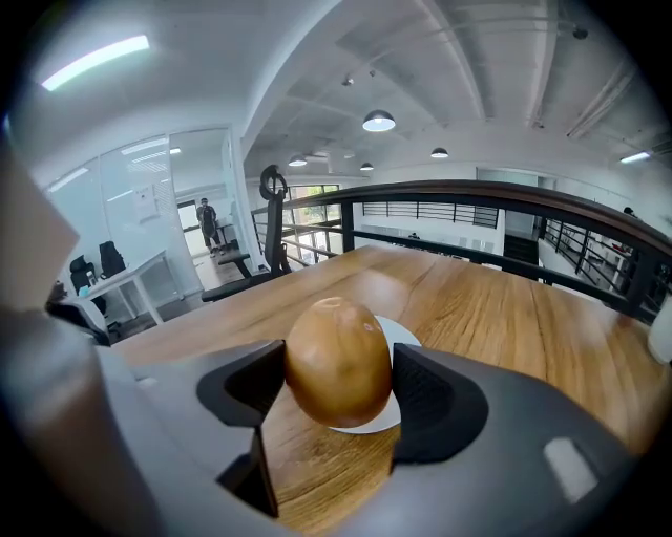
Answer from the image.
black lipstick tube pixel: No black lipstick tube visible
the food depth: 0.07 metres
